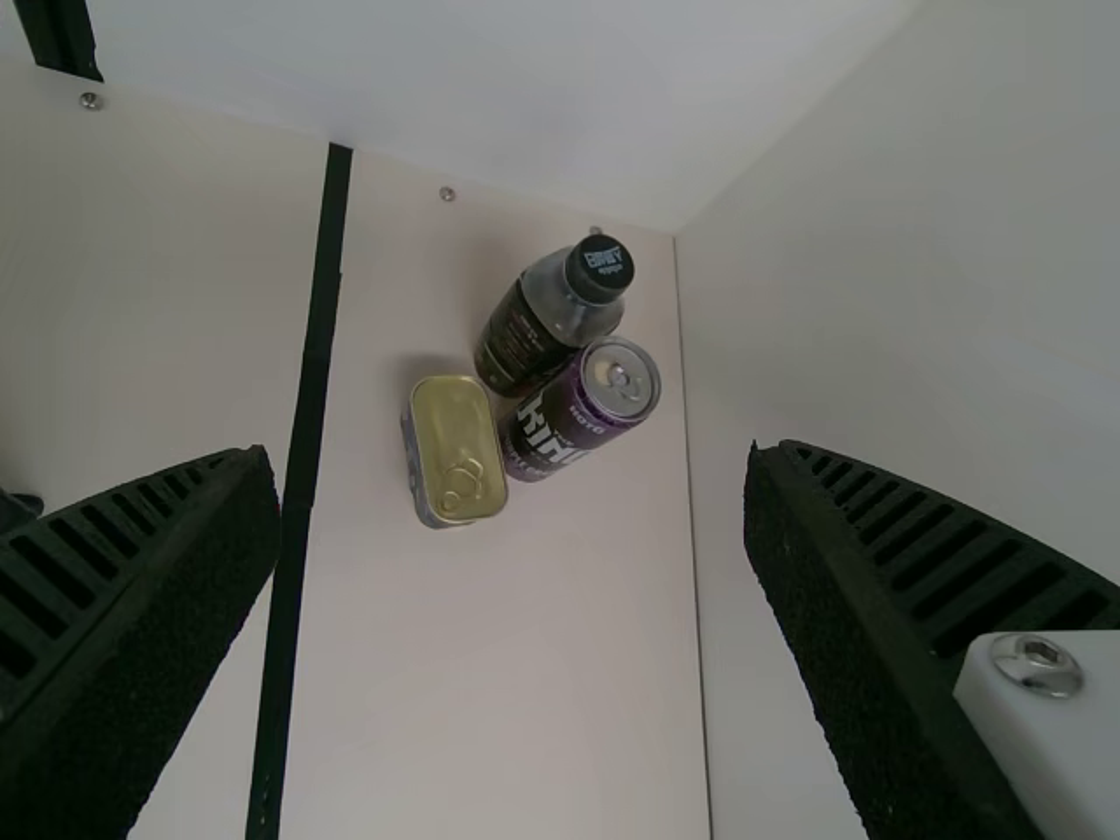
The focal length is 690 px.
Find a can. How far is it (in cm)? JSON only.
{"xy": [608, 389], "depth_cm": 40.3}
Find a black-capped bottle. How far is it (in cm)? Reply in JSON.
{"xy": [562, 305], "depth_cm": 42.8}
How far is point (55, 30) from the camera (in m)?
0.45
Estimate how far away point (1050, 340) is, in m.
0.33
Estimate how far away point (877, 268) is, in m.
0.43
